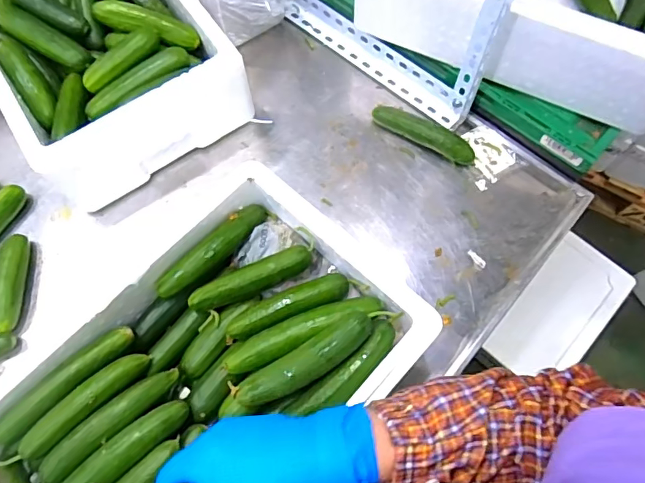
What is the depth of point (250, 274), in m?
0.47
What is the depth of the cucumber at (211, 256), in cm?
51.5
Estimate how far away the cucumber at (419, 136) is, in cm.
63.8
